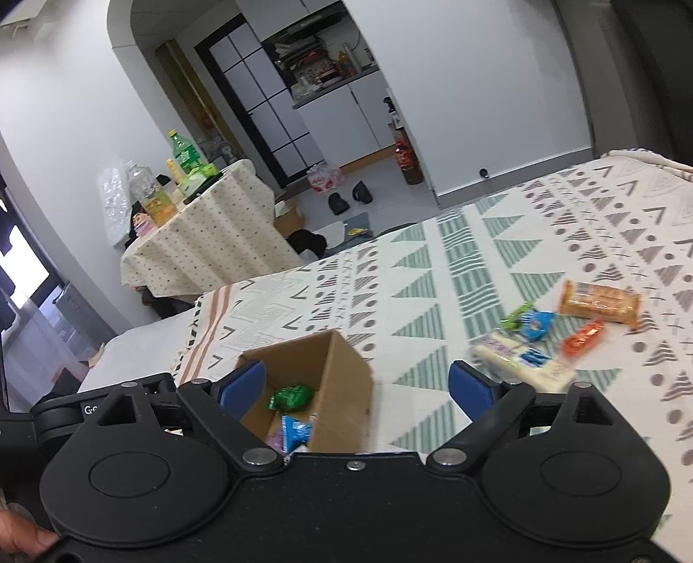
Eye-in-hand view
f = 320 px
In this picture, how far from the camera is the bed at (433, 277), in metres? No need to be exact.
Estimated at 0.49m.

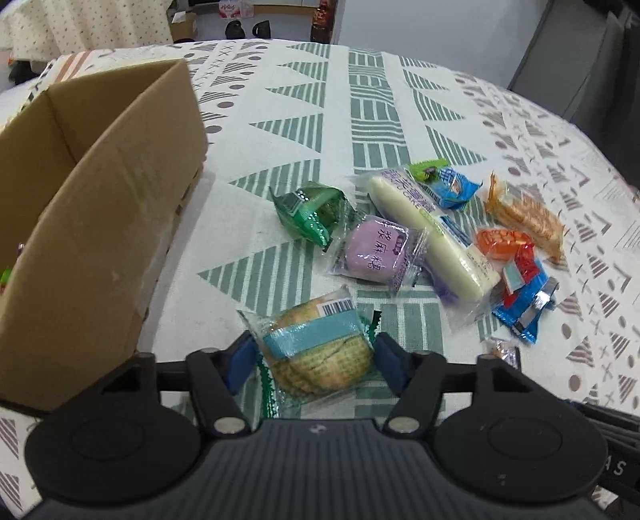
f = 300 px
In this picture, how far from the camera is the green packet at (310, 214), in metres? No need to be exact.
Estimated at 0.17m.

